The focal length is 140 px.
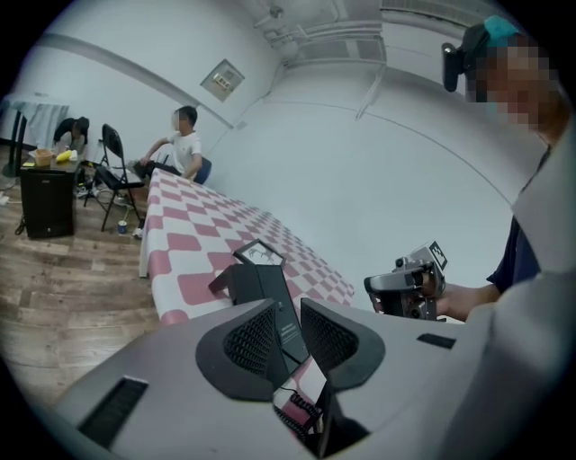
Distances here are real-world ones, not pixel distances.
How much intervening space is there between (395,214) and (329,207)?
0.492 metres

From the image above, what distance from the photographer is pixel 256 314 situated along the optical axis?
0.077 metres

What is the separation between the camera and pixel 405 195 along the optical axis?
78.3cm

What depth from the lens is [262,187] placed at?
1.409 meters

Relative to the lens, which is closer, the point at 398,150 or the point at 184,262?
the point at 184,262

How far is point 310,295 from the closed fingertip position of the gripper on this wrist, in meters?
0.391

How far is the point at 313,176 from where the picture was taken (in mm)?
1146

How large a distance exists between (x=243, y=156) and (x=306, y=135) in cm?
89.2

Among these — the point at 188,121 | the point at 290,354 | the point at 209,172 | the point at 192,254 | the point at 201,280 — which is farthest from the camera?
the point at 209,172

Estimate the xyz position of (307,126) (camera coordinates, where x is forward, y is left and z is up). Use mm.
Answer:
(1250, -217, 1139)

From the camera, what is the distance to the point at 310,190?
1140mm

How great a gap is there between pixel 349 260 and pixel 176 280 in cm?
98.8

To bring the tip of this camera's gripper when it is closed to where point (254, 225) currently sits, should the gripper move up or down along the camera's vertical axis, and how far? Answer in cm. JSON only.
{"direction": "up", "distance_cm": 8.6}

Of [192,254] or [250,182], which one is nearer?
[192,254]

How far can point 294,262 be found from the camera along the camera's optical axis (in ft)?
2.068

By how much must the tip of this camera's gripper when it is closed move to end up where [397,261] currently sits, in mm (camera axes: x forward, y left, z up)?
(126, -223, -11)

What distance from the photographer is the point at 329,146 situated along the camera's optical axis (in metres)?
1.102

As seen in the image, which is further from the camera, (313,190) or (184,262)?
(313,190)

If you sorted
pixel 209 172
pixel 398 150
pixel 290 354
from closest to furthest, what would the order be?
pixel 290 354 < pixel 398 150 < pixel 209 172

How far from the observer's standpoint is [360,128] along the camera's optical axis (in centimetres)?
98.0

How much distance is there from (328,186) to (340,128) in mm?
641

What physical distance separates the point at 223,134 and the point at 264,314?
2.615 m

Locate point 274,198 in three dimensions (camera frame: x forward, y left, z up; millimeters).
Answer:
(1311, 121, 326)

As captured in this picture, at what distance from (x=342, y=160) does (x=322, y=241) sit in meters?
0.711

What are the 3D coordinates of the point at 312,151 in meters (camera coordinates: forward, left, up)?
(1.180, -0.243, 0.765)

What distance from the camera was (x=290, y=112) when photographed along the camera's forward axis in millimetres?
1398

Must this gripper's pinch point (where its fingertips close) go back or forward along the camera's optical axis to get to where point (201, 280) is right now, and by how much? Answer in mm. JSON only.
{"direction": "forward", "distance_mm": 127}
